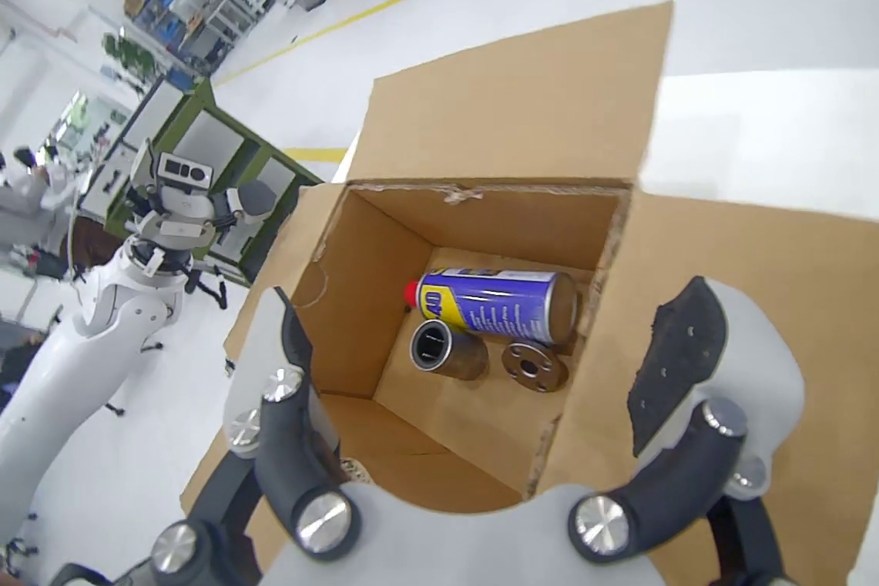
### Length of the cylinder in centimeters? Just the number.
8.2

### Set the gripper width for the cylinder: how wide is it in centimeters? Just the number.
4.7

### please estimate depth for the can
(Unit: centimeters) Just the number.
34.3

### Looking at this photo, what's the depth of the flange in centimeters? Just the number.
34.6

### What's the camera depth reading for the cylinder in centimeters? Just the number.
34.6

